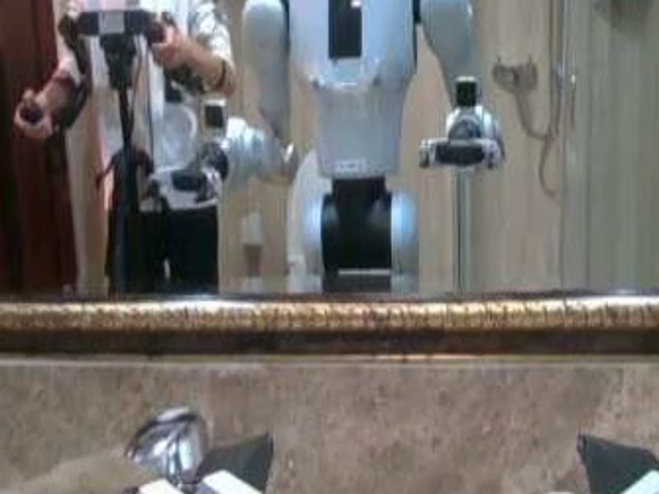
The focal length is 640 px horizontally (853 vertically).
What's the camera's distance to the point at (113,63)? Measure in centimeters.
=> 181.2 centimeters
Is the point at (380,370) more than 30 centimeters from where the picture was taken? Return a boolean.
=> True
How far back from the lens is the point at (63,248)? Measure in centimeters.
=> 228.9 centimeters
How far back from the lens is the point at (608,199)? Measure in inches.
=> 101.7 inches
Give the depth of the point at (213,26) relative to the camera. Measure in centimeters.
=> 189.9 centimeters
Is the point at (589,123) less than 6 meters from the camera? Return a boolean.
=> True
